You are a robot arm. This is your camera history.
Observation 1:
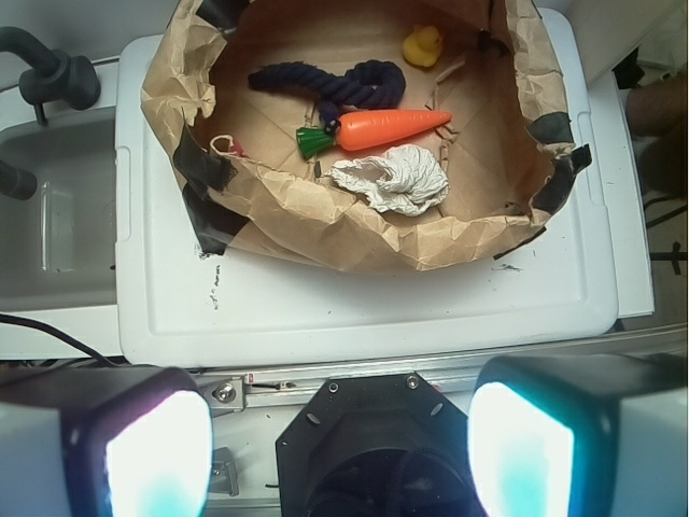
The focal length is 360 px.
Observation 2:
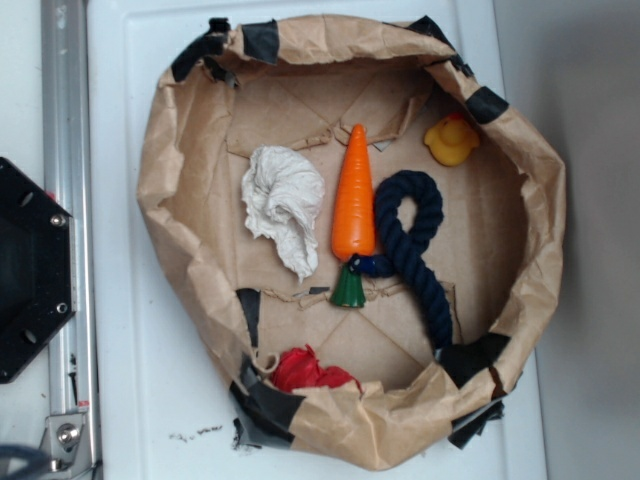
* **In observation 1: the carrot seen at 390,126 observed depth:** 28.0 cm
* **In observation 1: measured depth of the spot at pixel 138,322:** 28.5 cm
